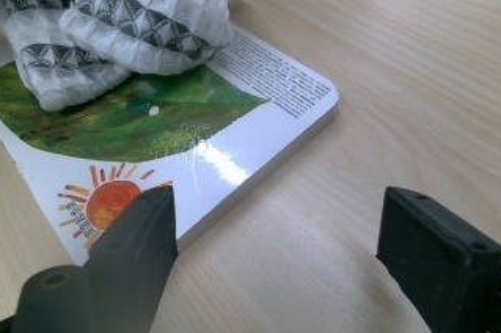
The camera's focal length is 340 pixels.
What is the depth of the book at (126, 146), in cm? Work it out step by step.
Real span ≈ 13.8 cm
Edges: (11, 155), (315, 132)
Span in the image = sqrt((315 - 11)^2 + (155 - 132)^2) = 305 px
Depth = focal length * real span / span in the image = 340 * 13.8 / 305 = 15.4 cm
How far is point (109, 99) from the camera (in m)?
0.16
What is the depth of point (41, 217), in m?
0.15
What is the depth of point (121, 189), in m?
0.14
